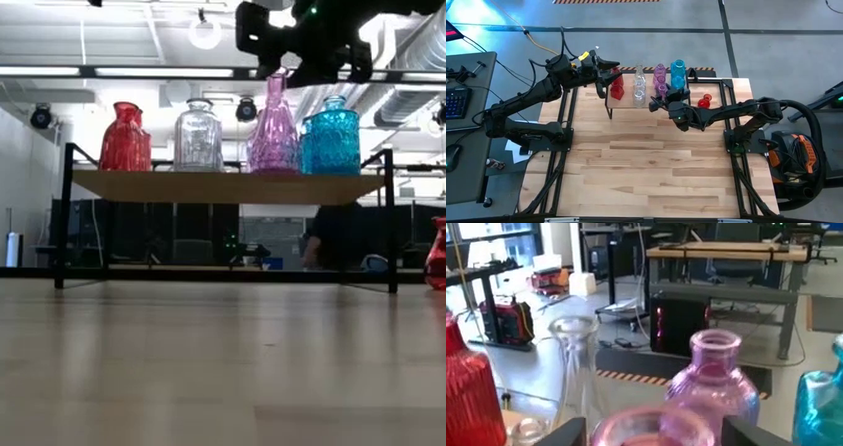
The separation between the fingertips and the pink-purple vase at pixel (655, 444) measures 1.2 cm.
